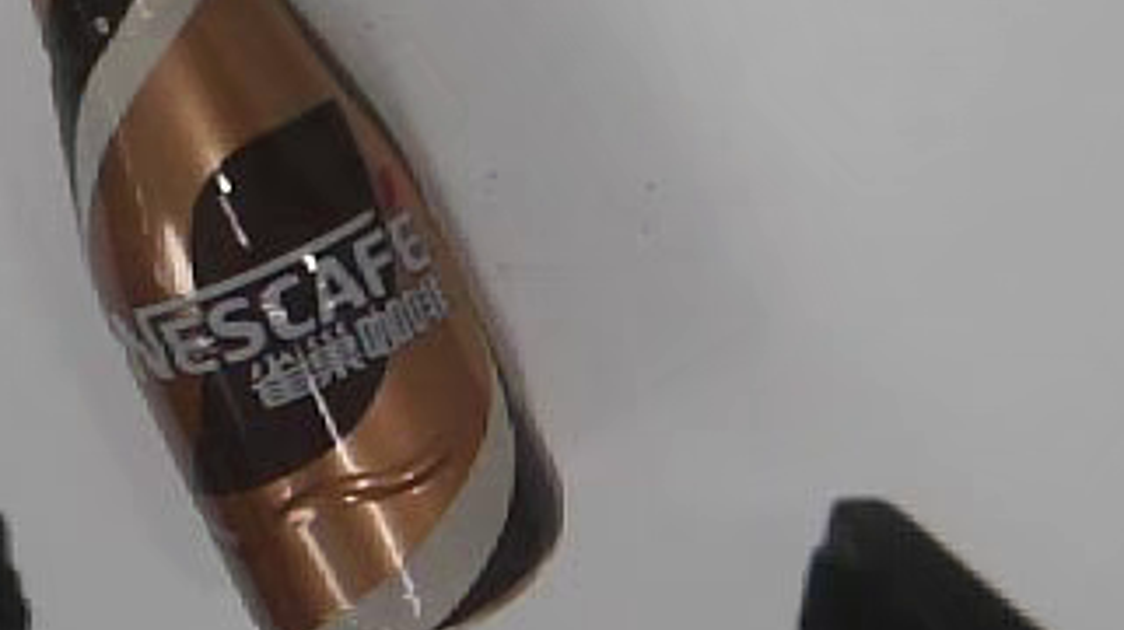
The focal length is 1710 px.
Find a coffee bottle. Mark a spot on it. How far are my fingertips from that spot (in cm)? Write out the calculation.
Where the fingertips would meet: at (403, 555), depth ~ 12.1 cm
Coffee bottle: at (292, 306), depth ~ 26.2 cm
Ahead = object depth - fingertip depth = 26.2 - 12.1 = 14.1 cm
Right of the fingertips ~ -1.8 cm
Down from the fingertips ~ -0.8 cm
Distance = sqrt(ahead**2 + right**2 + down**2) = sqrt(14.1**2 + (-1.8)**2 + (-0.8)**2) = 14.2 cm
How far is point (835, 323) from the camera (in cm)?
32.7
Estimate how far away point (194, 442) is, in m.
0.272
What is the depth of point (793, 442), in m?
0.330
